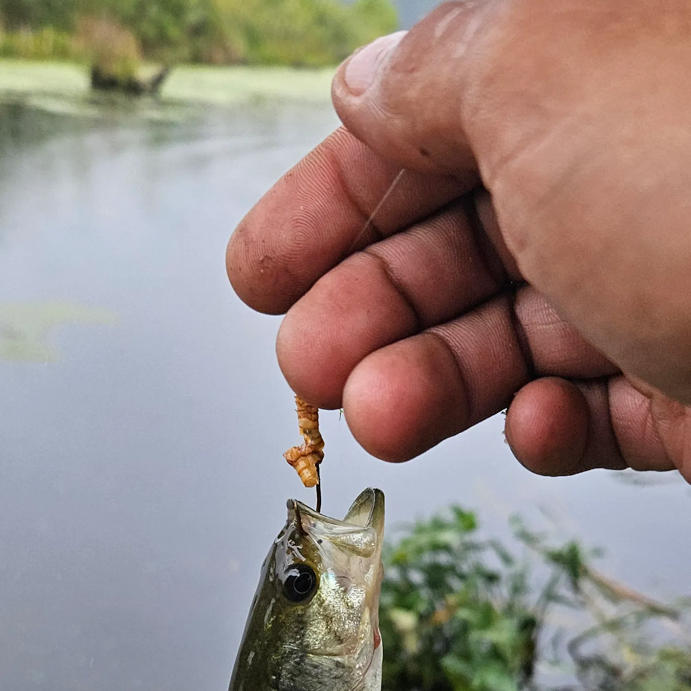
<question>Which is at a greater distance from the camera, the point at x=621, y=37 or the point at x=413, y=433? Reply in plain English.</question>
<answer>Out of the point at x=621, y=37 and the point at x=413, y=433, the one further from the camera is the point at x=413, y=433.</answer>
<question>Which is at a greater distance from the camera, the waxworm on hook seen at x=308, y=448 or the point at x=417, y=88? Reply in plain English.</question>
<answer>Out of the waxworm on hook seen at x=308, y=448 and the point at x=417, y=88, the one further from the camera is the waxworm on hook seen at x=308, y=448.</answer>
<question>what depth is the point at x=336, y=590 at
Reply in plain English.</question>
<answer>The camera depth at the point at x=336, y=590 is 19.2 cm.</answer>
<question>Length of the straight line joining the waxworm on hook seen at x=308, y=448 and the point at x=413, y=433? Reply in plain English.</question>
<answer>A string stretched from the waxworm on hook seen at x=308, y=448 to the point at x=413, y=433 would measure 1.8 cm.</answer>
